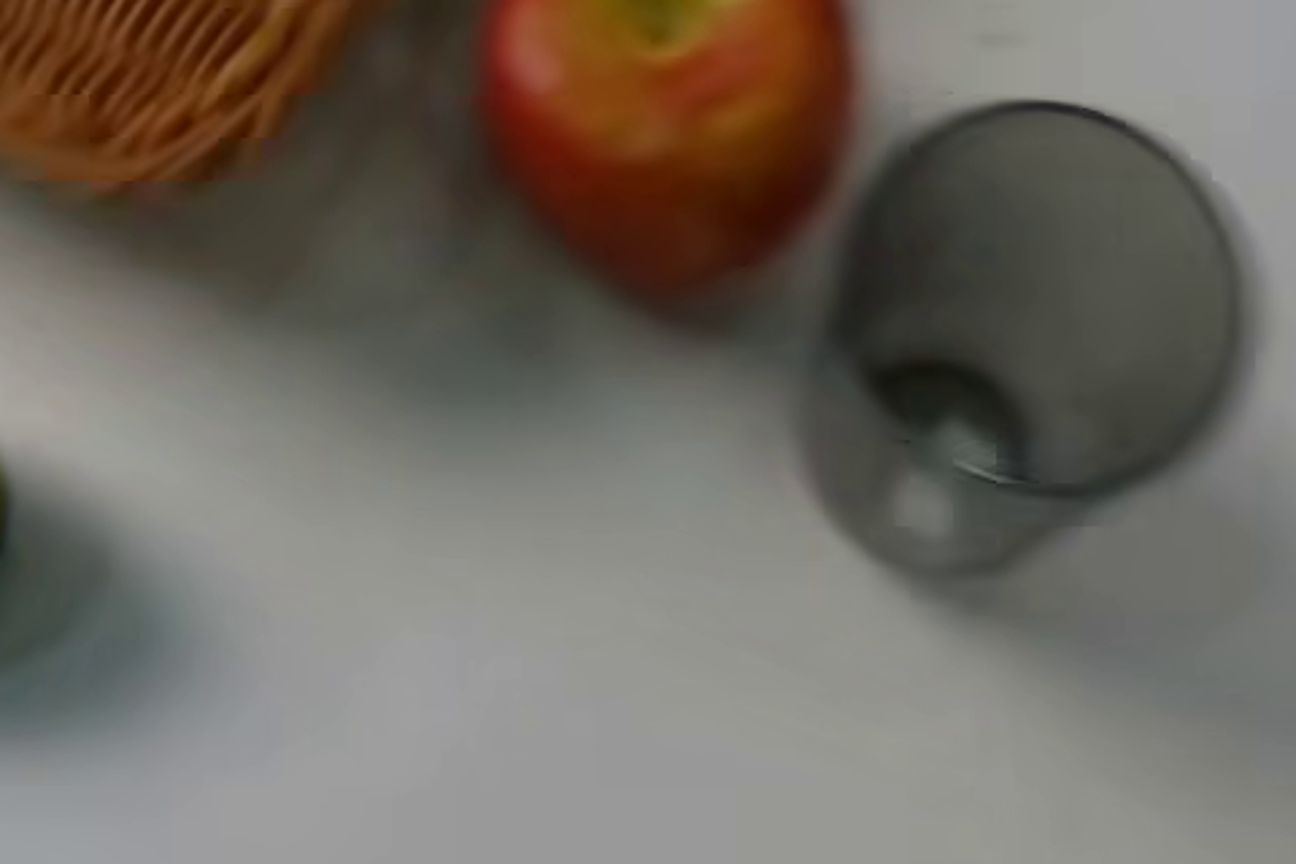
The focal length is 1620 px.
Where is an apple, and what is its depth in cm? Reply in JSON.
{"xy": [665, 85], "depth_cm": 31.5}
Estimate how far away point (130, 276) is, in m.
0.378
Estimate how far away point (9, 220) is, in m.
0.382
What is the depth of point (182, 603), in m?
0.361
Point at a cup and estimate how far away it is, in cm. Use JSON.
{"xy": [1024, 328], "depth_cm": 35.0}
